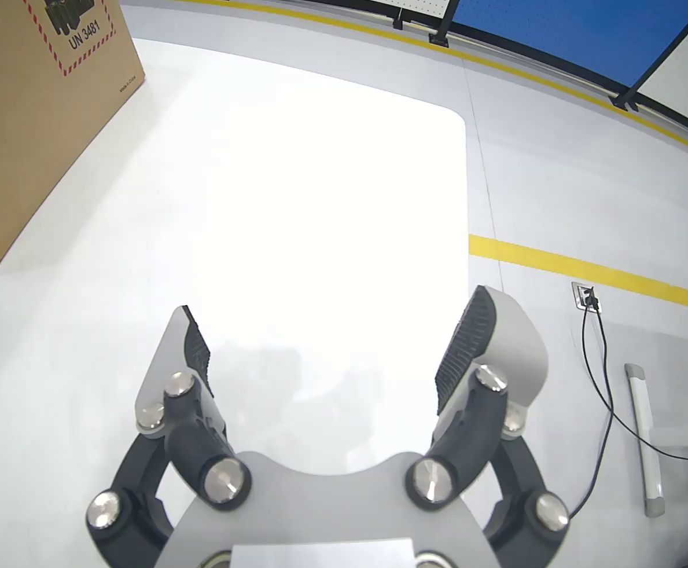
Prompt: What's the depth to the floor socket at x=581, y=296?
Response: 112.5 cm

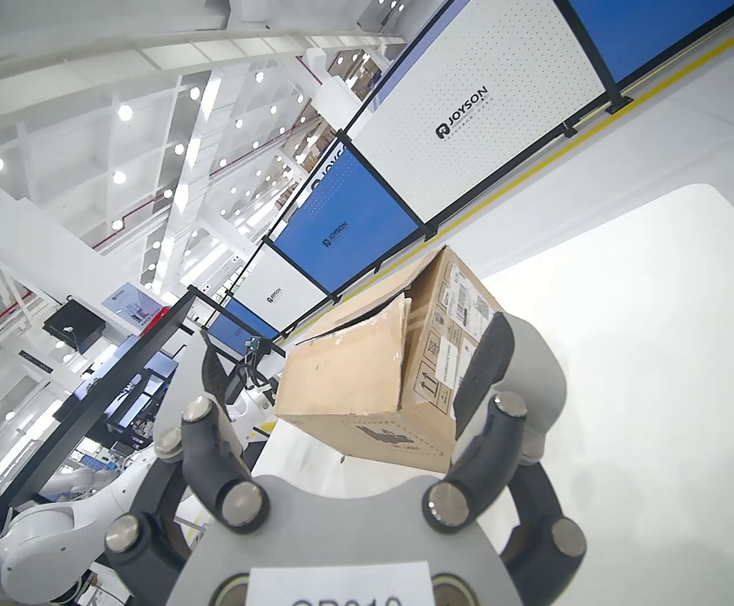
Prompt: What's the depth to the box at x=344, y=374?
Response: 33.8 cm

